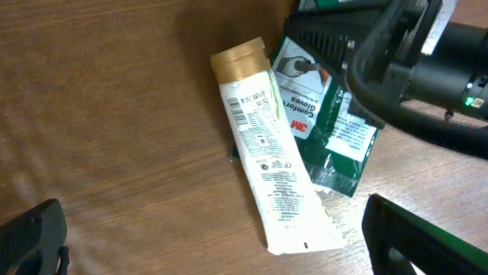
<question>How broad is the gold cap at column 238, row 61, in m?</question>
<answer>0.025 metres</answer>
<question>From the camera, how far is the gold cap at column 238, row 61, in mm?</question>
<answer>241 millimetres</answer>
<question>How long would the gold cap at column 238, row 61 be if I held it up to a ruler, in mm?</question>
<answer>42 millimetres</answer>
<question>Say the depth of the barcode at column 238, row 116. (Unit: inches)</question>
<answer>9.8 inches</answer>
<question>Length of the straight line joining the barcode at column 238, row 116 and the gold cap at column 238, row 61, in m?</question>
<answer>0.044 metres</answer>
